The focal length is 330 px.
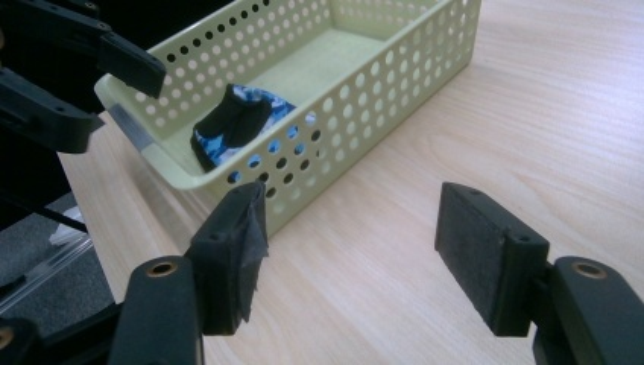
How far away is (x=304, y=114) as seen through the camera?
0.660ft

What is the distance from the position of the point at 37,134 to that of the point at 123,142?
245 mm

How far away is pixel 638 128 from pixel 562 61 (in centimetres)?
9.3

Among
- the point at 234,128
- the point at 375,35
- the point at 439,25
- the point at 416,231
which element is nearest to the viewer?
the point at 416,231

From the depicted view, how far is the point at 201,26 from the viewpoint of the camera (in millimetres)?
327

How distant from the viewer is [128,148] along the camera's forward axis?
1.193 ft

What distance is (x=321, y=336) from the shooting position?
0.625ft

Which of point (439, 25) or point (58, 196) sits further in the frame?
point (58, 196)

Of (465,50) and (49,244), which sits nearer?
(465,50)

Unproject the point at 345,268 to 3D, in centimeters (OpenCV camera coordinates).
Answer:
(1.6, 5.6, 21.4)

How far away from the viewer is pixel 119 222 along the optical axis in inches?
11.49

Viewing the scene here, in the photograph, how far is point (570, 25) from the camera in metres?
0.320

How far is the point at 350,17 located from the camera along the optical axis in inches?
15.62

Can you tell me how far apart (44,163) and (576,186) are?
4.858ft

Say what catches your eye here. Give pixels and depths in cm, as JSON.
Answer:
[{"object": "pale yellow perforated basket", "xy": [365, 98], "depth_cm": 23.5}]

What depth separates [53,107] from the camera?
0.473ft

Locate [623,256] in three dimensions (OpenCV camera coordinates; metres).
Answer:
(0.166, 0.040, 0.180)

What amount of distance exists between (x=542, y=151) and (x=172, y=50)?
1.087ft
